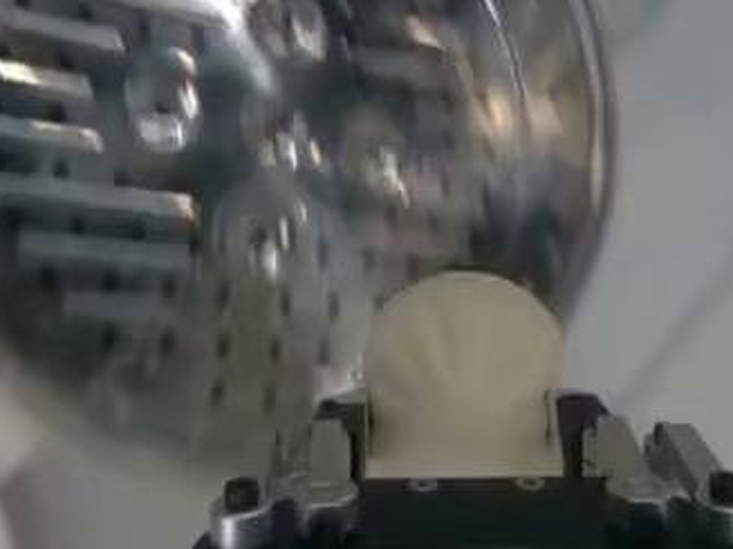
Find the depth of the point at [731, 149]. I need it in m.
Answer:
0.68 metres
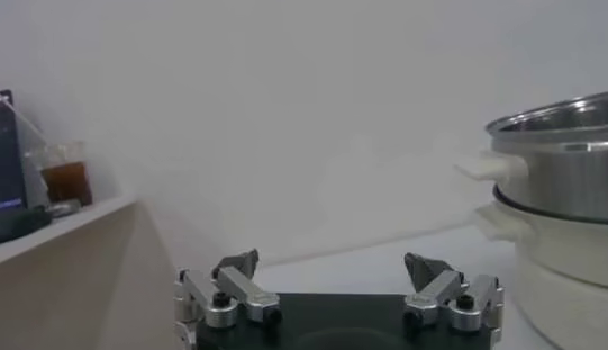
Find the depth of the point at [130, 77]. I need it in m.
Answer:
0.74 metres
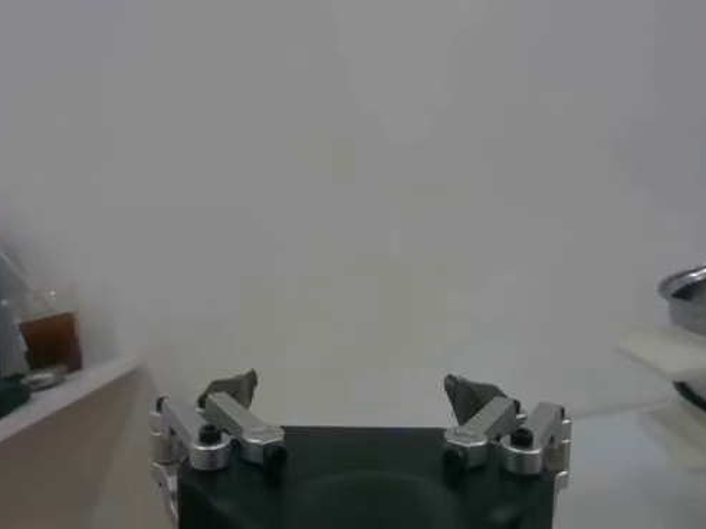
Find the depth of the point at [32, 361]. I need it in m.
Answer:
0.64 metres
